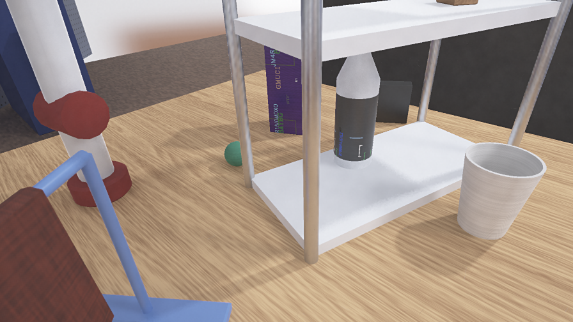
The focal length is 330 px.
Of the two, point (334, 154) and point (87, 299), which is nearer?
point (87, 299)

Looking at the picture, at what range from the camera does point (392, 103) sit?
670 millimetres

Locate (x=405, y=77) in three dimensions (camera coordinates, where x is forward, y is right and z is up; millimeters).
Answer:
(998, 359, 253)

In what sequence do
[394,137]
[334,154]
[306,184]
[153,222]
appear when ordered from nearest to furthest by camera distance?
[306,184] → [153,222] → [334,154] → [394,137]

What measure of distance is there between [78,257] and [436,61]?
60.4 cm

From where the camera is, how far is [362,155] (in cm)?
50.3

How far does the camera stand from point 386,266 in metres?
0.371

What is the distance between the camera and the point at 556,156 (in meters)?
0.557

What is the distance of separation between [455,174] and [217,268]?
36.6 centimetres

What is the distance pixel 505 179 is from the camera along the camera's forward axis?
0.345 m

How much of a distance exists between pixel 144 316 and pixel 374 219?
10.89 inches

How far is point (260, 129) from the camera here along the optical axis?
690 millimetres

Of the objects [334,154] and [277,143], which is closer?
[334,154]

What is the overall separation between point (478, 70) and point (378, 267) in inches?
28.27

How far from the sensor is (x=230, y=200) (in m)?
0.486

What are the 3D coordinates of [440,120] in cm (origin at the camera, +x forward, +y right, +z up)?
(69.4, 32.4, 8.5)

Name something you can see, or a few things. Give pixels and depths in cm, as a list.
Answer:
- cup (495,191): 35.8 cm
- box (394,101): 66.7 cm
- ball (233,154): 54.0 cm
- bottle (355,112): 46.5 cm

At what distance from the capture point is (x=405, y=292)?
0.342 m
